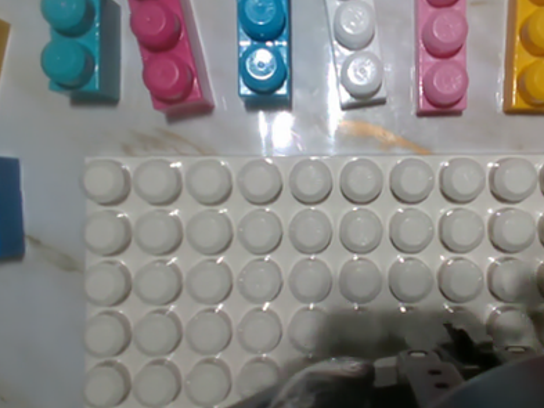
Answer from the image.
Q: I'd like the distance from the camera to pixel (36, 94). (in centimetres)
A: around 44.2cm
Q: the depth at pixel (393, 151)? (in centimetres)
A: around 42.1cm
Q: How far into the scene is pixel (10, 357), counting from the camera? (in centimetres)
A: around 44.5cm
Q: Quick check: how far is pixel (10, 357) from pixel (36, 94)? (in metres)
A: around 0.178m
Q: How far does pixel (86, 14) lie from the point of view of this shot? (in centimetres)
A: around 38.7cm
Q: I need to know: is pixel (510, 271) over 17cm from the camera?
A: yes
